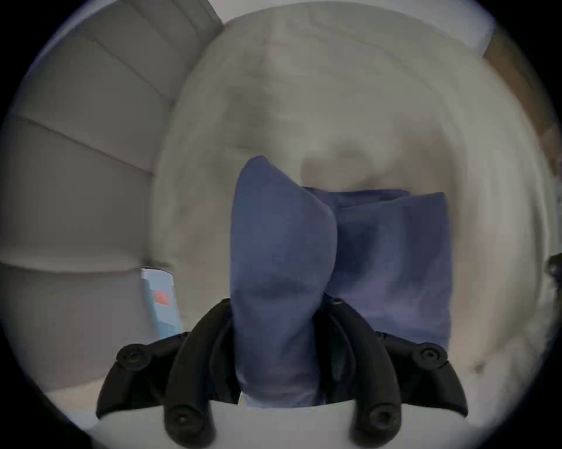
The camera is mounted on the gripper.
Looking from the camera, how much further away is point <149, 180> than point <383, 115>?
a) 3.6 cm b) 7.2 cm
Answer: b)
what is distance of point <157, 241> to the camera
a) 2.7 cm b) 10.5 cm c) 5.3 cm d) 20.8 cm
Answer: d)
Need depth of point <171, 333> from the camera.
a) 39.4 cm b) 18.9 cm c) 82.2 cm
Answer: b)
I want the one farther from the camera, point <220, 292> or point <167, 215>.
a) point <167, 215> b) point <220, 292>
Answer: a)
